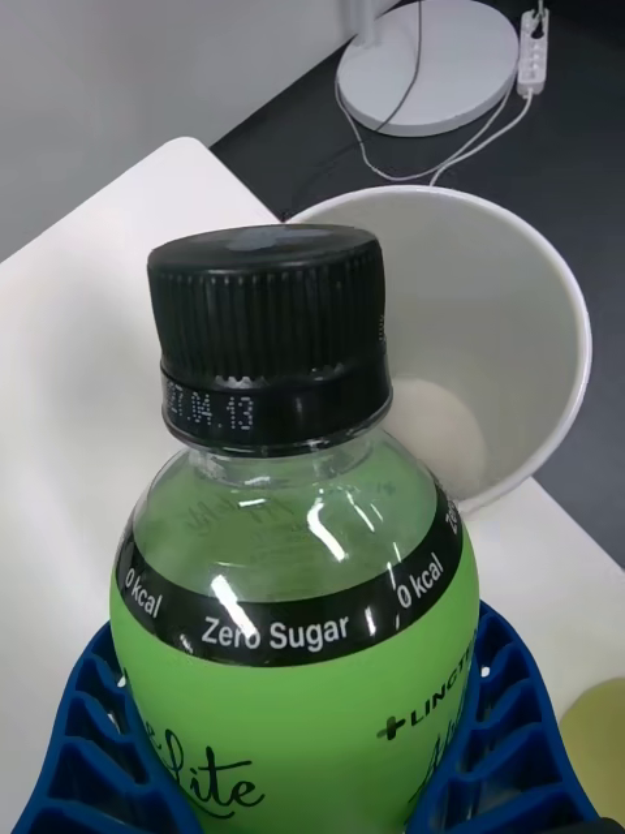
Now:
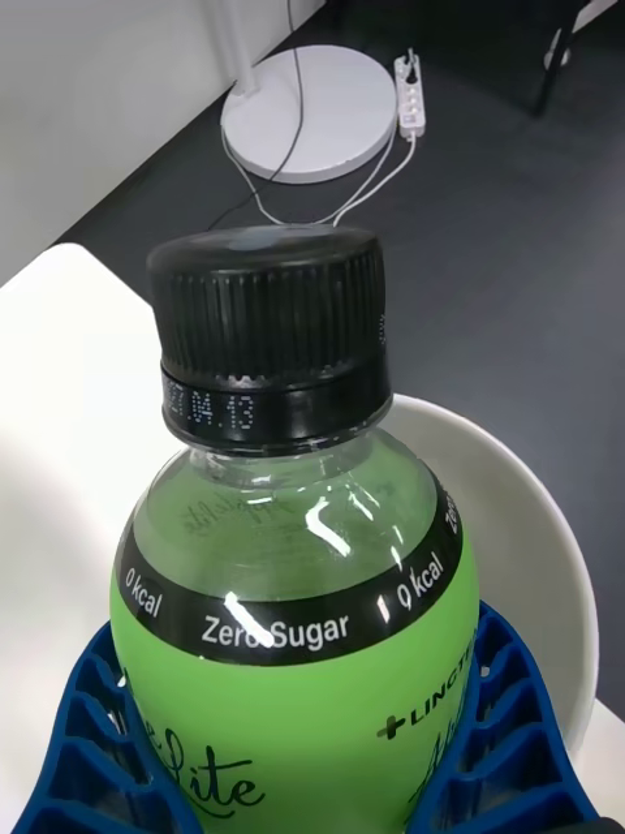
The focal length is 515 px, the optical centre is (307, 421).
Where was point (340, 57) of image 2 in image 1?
[465, 10]
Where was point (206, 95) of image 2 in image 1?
[325, 46]
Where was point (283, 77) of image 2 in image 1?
[404, 30]
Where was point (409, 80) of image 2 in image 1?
[535, 34]
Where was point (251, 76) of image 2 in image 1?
[373, 28]
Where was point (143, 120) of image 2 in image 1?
[263, 66]
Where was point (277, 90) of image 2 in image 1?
[396, 43]
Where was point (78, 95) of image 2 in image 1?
[207, 37]
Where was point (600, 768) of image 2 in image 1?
[604, 613]
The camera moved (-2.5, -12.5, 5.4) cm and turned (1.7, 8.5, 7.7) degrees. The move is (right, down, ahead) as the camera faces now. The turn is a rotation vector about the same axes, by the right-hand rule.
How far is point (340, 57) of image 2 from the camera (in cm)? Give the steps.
Match in image 1: (465, 10)
Lens distortion: too large to triangulate
Estimated depth ≈ 171.6 cm
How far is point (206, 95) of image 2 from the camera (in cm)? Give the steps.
Match in image 1: (325, 46)
Lens distortion: too large to triangulate
Estimated depth ≈ 172.2 cm
